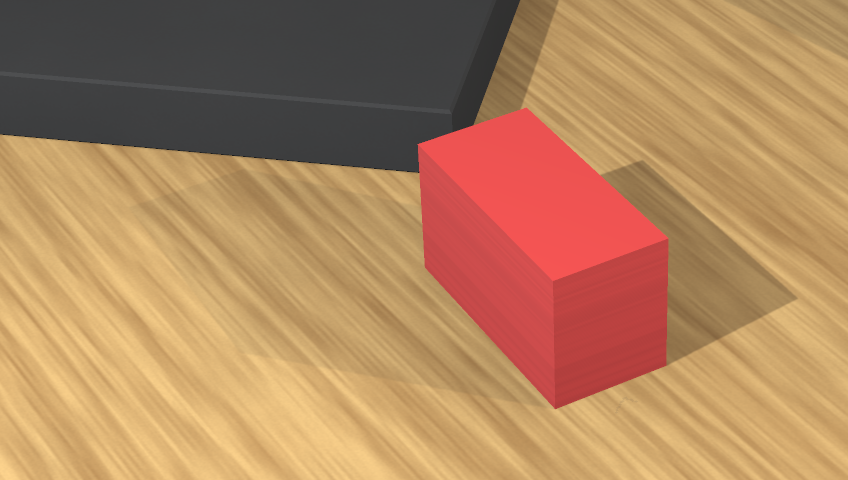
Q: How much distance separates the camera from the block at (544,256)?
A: 525 mm.
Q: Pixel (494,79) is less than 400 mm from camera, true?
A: No.
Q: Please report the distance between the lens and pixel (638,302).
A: 534 mm.
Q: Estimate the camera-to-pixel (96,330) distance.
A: 571 mm.
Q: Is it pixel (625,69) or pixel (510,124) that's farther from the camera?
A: Pixel (625,69).
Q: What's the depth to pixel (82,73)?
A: 627 mm.
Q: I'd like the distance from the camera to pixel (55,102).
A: 630 mm.
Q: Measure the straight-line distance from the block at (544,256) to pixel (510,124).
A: 54 mm.
